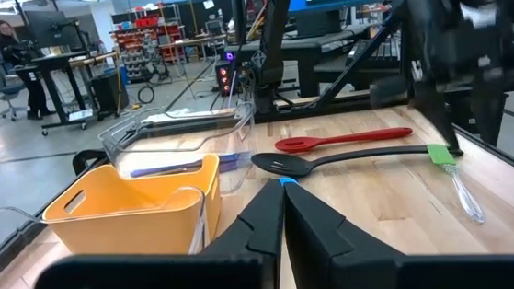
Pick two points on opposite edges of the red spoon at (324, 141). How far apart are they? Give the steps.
True size: about 25.4 cm
Edge pixels: (275, 146), (410, 134)
Size in the image = sqrt((410 - 275)^2 + (146 - 134)^2) = 136 px
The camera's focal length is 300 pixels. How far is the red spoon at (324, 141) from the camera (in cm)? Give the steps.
Distance from the camera = focal length * true size / size in the image = 300 * 25.4 / 136 = 56.0 cm
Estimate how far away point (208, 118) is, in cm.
65.7
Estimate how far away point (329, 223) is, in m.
0.072
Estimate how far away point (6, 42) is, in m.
3.583
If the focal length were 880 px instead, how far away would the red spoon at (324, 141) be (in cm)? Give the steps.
Distance from the camera = focal length * true size / size in the image = 880 * 25.4 / 136 = 164.4 cm
